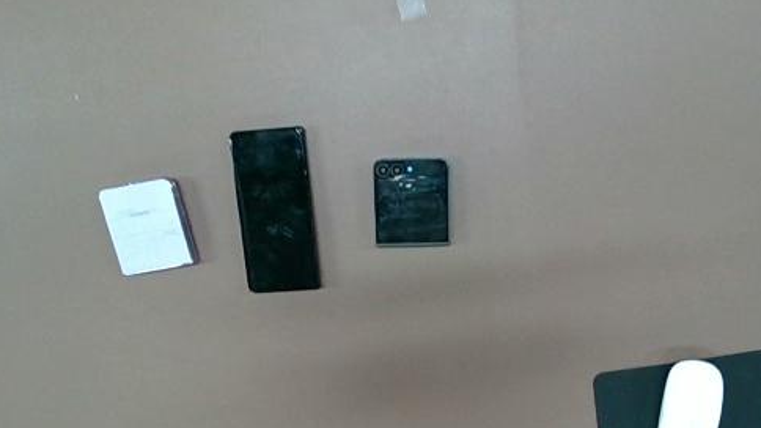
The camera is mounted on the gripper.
The gripper's maximum opening is 10 centimeters. Is the small black phone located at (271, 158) narrow enough to go between the fingers?
Yes
Relative to the small black phone, which way is the white mouse in the photo: right or left?
Right
